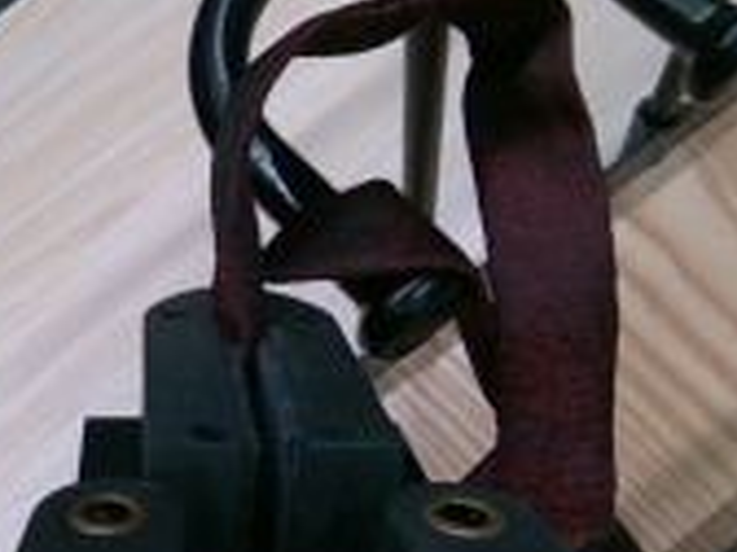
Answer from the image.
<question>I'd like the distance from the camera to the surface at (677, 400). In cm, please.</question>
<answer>around 28.1 centimetres</answer>
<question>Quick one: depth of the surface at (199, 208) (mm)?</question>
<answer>around 330 millimetres</answer>
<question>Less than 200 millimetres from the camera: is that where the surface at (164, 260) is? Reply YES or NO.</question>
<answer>NO</answer>
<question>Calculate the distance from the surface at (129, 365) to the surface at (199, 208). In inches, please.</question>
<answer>around 2.4 inches</answer>
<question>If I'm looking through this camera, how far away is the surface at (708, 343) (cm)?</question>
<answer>around 28.8 centimetres</answer>
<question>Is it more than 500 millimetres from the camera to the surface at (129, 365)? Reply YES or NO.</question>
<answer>NO</answer>
